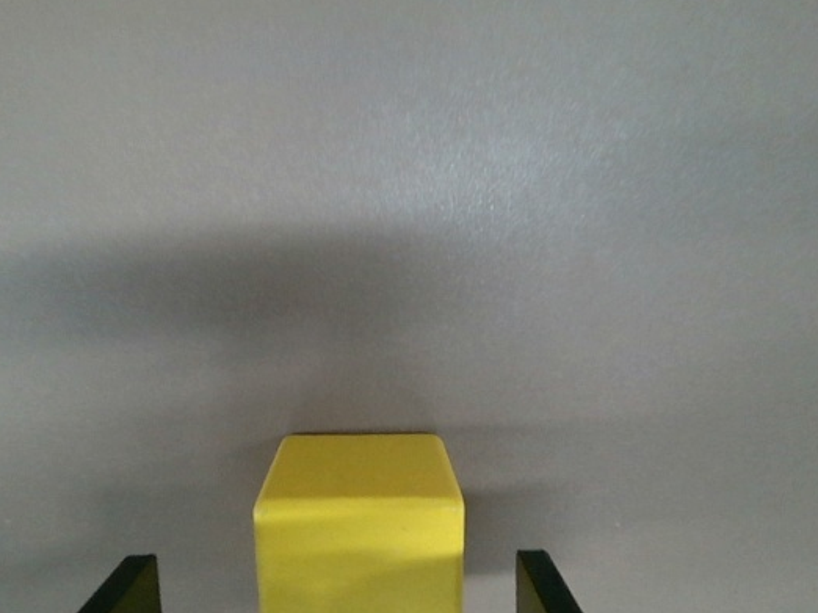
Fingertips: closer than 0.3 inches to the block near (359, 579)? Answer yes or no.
No

